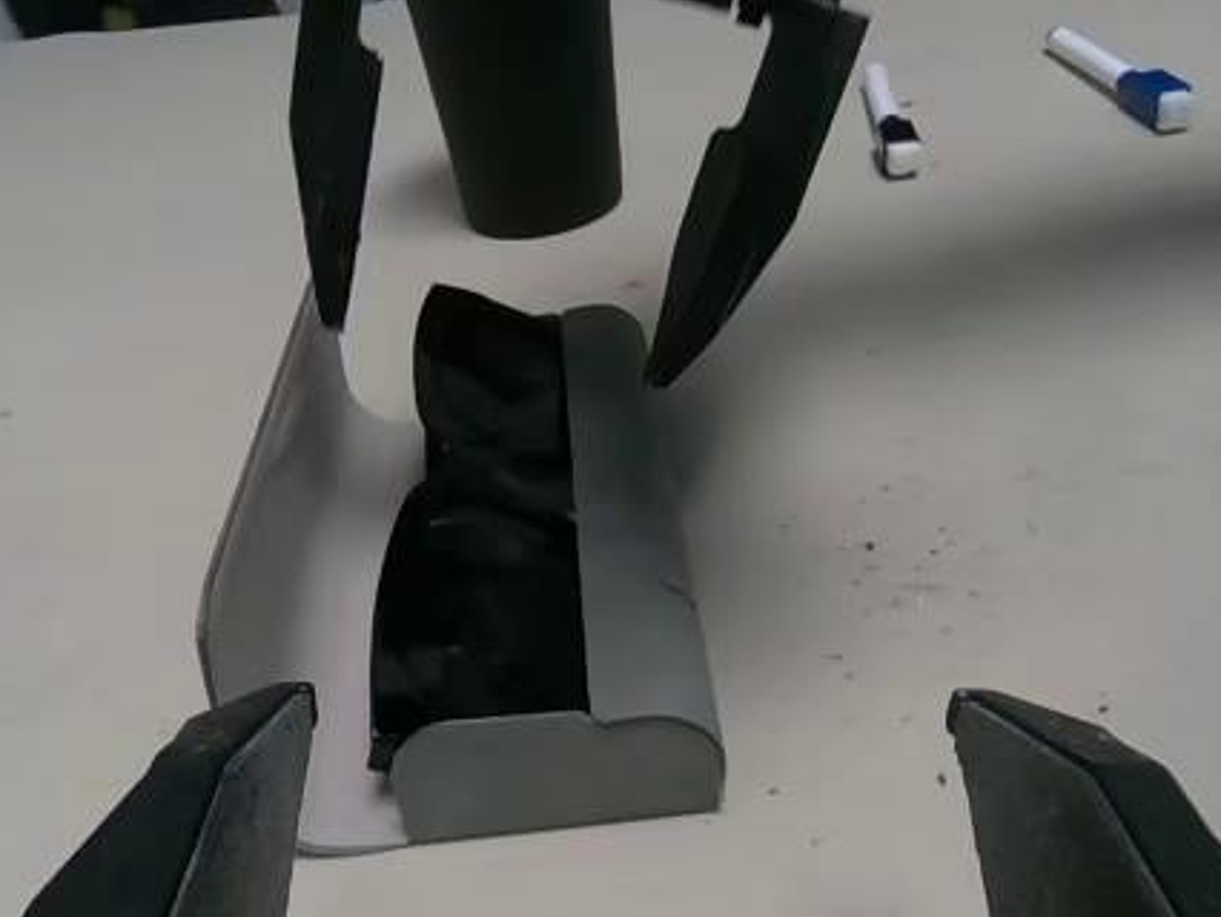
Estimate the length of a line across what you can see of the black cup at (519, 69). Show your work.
True span ≈ 6.1 cm
Opposite edges: (434, 93), (610, 44)
Span in the image = √((610 − 434)² + (93 − 44)²) = 183 px
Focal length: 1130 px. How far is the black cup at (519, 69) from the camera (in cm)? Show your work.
Distance from the camera = focal length × true span / span in the image = 1130 × 6.1 / 183 = 37.7 cm
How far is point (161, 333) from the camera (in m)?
0.40
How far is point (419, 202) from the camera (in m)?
0.45
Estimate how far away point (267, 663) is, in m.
0.21
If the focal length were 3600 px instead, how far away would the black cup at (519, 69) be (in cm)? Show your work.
Distance from the camera = focal length × true span / span in the image = 3600 × 6.1 / 183 = 120.0 cm
